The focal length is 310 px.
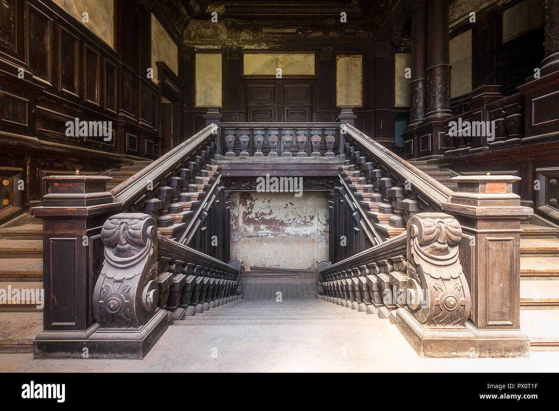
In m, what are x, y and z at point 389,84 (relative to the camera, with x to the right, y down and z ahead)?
(3.86, -4.24, 10.80)

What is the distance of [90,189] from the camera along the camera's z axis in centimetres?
190

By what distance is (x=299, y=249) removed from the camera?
8.05 metres

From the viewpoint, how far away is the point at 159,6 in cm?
859

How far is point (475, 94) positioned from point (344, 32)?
15.8 ft

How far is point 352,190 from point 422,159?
10.8ft

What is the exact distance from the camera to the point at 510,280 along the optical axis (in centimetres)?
177

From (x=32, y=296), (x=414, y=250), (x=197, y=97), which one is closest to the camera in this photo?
(x=414, y=250)

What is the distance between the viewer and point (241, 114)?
11.0 metres

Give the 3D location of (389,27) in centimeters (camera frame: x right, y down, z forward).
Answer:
(348, -565, 974)

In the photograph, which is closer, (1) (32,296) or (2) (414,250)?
(2) (414,250)

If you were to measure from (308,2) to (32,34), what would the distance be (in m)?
8.29

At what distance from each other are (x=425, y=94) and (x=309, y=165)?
14.7 ft

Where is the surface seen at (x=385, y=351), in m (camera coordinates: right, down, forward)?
(0.63, 0.87, 1.84)

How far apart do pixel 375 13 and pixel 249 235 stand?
8349mm

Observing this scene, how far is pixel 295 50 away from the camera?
1102 centimetres

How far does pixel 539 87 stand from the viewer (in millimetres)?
4066

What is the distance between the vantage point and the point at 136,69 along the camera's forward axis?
7.58m

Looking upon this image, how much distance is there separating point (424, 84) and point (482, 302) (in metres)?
7.79

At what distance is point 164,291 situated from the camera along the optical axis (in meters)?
2.33

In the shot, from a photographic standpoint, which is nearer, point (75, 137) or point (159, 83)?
point (75, 137)

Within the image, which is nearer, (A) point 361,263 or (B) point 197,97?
(A) point 361,263
